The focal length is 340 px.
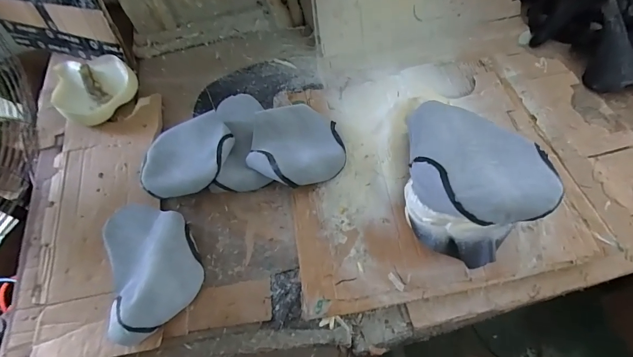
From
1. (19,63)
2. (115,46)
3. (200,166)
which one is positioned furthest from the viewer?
(19,63)

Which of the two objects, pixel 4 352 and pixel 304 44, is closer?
pixel 4 352

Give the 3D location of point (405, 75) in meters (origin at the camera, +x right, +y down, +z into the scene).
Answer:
(0.235, -0.271, 0.900)

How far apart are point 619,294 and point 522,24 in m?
0.941

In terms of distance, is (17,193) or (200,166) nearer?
(200,166)

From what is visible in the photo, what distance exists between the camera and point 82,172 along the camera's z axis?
2.680 feet

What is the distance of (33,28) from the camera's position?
1018mm

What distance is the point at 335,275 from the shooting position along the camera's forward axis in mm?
664

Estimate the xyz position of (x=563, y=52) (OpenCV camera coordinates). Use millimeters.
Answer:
(712, -363, 984)

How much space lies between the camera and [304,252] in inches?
27.36

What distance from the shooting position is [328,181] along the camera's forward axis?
76.4cm

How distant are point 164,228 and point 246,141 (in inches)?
10.23

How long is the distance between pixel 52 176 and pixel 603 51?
1448mm

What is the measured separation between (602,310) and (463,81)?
97.2cm

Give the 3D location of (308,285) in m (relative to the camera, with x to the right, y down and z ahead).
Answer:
(-0.016, 0.208, 0.662)

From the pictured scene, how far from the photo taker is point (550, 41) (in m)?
1.017

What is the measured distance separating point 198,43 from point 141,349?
824mm

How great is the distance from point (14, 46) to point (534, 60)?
1514 mm

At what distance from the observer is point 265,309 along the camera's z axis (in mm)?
662

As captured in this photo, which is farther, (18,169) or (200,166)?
(18,169)

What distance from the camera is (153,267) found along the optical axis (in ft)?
2.133

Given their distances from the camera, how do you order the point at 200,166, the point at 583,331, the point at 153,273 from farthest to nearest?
the point at 583,331 → the point at 200,166 → the point at 153,273

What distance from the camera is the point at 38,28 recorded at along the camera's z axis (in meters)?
1.008
